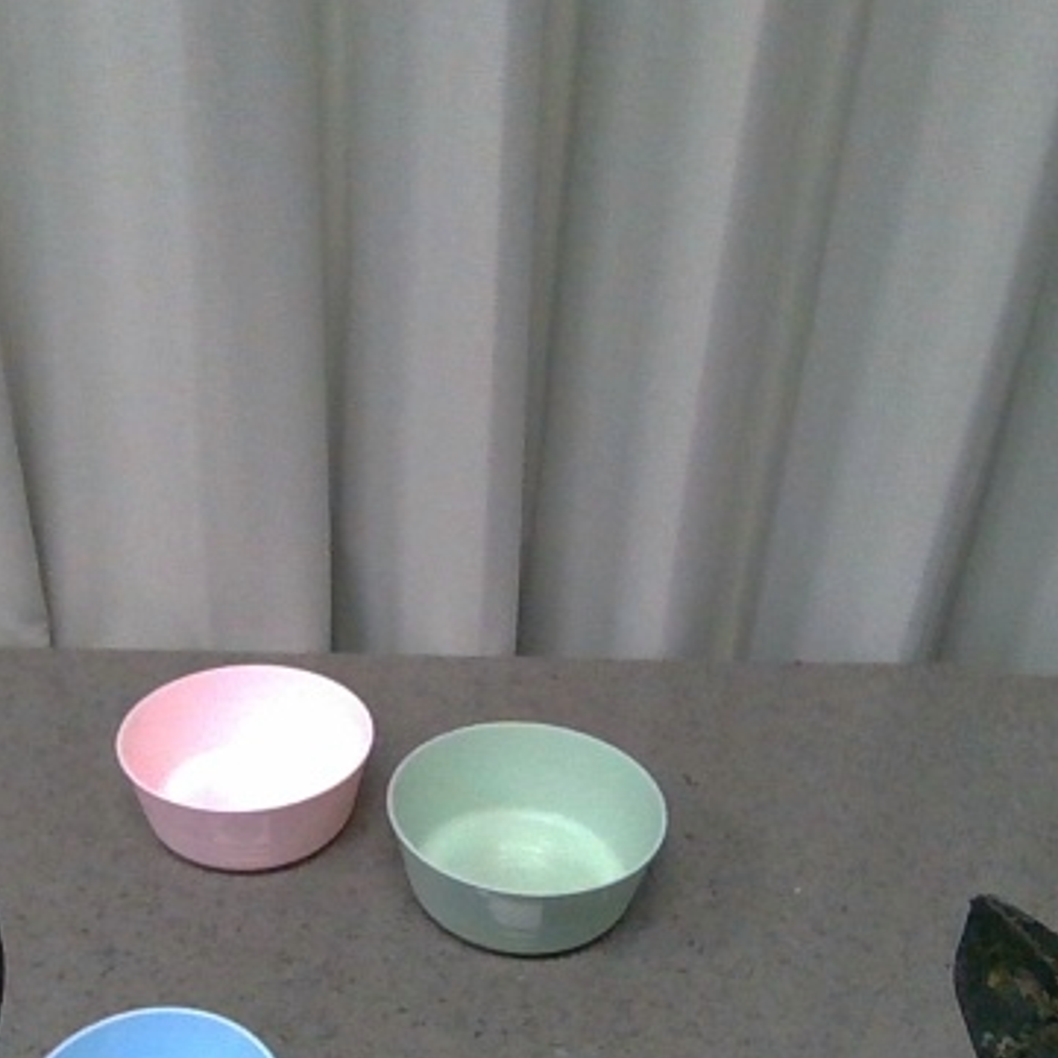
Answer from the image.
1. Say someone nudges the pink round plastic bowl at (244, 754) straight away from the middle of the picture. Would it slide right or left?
left
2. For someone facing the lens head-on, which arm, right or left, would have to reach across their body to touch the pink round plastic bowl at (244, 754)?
left
